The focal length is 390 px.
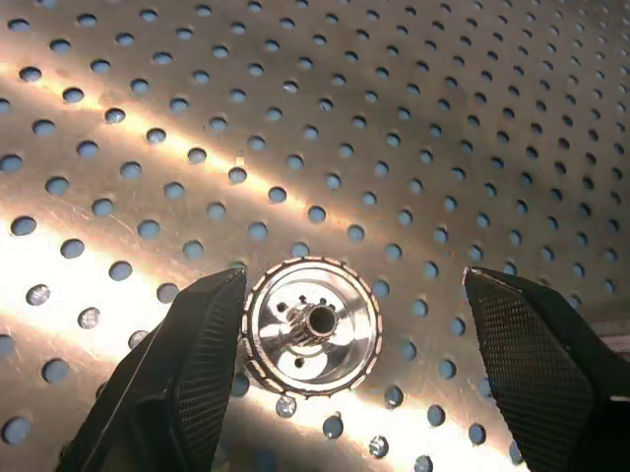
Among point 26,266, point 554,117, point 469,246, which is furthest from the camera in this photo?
point 554,117

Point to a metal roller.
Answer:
(312, 324)

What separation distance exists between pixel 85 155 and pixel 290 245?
0.332ft

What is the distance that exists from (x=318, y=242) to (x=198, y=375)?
12.0cm

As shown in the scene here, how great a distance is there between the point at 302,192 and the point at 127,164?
0.270ft

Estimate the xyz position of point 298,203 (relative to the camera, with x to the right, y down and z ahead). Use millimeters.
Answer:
(-6, -16, 190)

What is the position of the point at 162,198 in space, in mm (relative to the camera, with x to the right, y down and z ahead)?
(-67, -17, 174)

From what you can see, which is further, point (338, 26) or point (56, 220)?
point (338, 26)

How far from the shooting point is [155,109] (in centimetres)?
18.8

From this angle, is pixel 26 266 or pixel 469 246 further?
pixel 469 246

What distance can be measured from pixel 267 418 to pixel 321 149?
0.130m

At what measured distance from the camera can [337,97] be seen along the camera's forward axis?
218 millimetres

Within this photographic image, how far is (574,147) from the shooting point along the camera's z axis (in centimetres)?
25.7

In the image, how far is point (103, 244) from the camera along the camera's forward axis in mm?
161

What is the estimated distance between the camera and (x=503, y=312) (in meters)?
0.084

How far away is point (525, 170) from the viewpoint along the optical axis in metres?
0.238

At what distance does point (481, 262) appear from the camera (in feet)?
0.677

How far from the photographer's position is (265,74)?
8.30 inches
